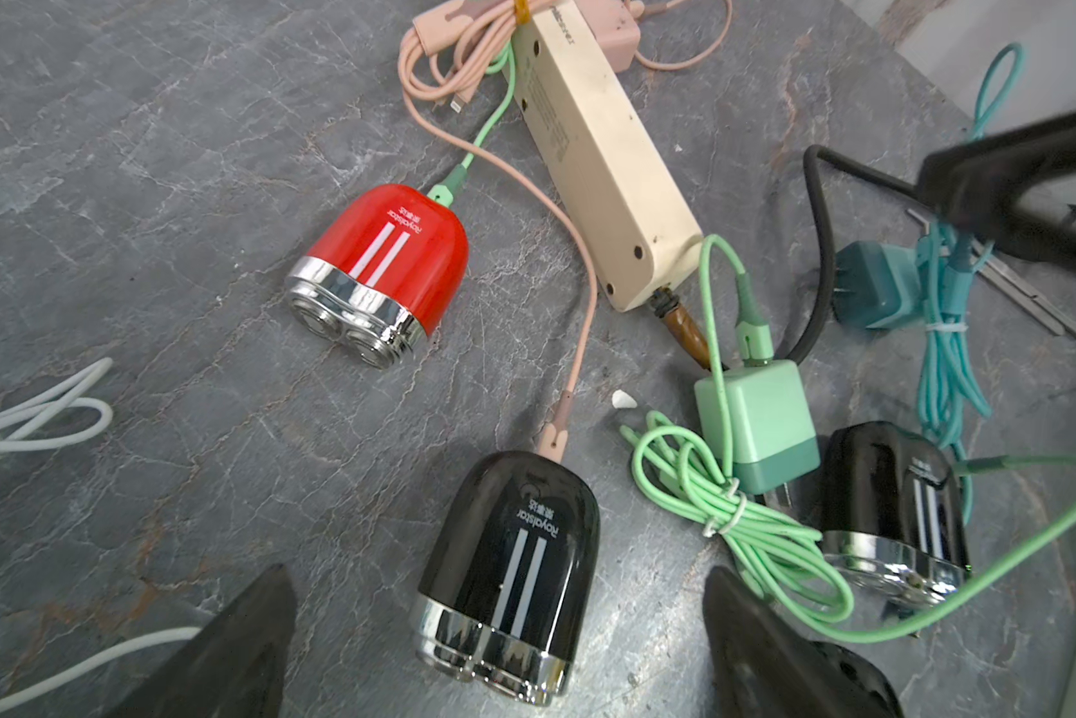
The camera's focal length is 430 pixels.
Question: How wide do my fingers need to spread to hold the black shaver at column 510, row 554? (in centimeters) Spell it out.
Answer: Five centimetres

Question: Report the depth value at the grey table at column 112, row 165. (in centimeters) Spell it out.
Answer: Nineteen centimetres

